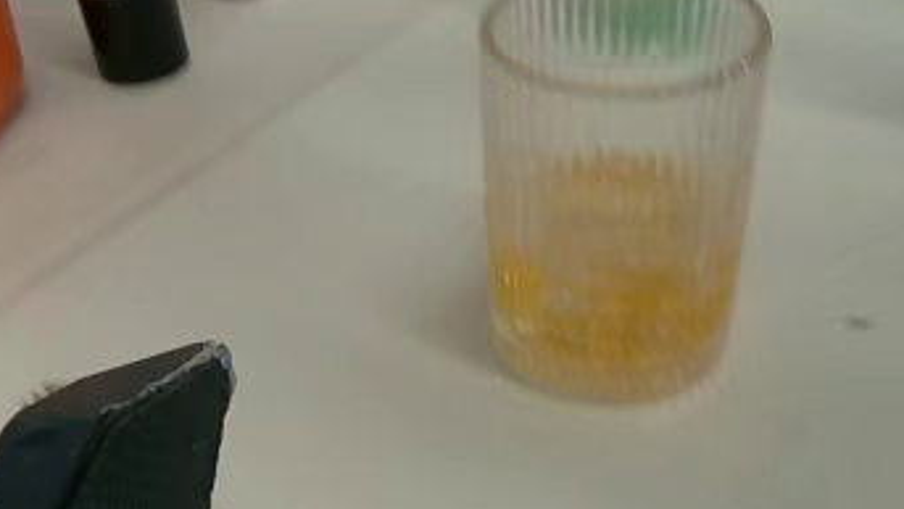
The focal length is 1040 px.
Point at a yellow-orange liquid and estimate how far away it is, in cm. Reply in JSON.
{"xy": [612, 254], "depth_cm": 24.4}
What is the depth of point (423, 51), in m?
0.434
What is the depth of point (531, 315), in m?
0.265
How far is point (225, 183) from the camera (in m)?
0.366
